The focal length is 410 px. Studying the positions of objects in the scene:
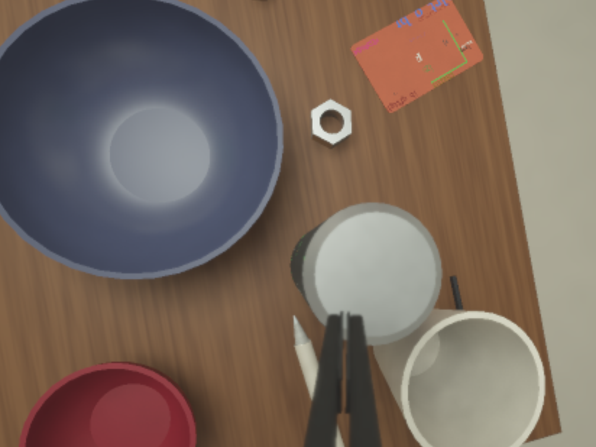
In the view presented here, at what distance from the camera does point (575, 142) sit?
1.031 m

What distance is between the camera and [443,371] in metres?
0.259

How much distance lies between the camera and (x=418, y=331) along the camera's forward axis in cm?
19.0

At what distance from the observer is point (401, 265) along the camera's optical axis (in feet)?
0.483

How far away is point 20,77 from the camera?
243 mm

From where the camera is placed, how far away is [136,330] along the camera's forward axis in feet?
0.890

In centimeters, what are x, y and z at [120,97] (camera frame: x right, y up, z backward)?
(-10.7, 7.7, -27.6)

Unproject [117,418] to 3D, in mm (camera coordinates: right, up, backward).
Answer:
(-108, -120, -263)

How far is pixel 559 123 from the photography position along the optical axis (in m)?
1.033

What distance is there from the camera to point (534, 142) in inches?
40.37
